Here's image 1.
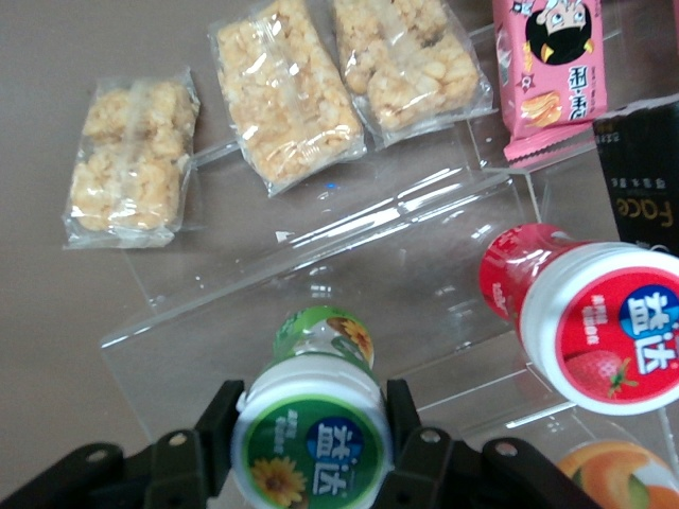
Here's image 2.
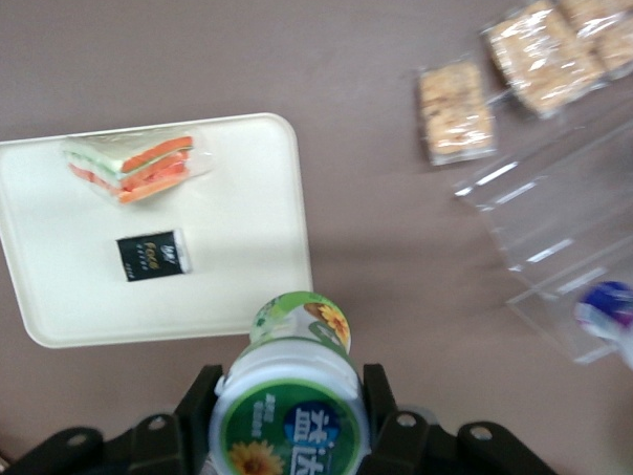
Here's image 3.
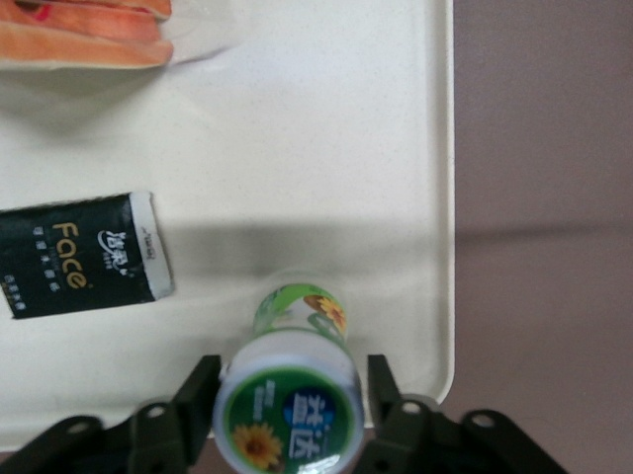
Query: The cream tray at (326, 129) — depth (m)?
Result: 0.193 metres
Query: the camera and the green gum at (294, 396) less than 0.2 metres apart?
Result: yes
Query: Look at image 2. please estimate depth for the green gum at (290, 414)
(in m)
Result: 0.130 metres
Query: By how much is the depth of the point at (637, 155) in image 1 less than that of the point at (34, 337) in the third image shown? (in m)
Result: 0.053 metres
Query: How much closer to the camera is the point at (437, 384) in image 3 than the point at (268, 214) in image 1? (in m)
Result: 0.069 metres
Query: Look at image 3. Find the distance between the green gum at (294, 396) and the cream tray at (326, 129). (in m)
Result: 0.126 metres
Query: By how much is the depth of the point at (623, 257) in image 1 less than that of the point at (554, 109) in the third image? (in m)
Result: 0.070 metres
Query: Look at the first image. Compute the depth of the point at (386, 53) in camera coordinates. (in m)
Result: 0.235 metres
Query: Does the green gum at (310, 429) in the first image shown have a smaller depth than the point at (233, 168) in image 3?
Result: yes
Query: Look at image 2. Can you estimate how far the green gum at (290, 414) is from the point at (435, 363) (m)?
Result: 0.446 metres
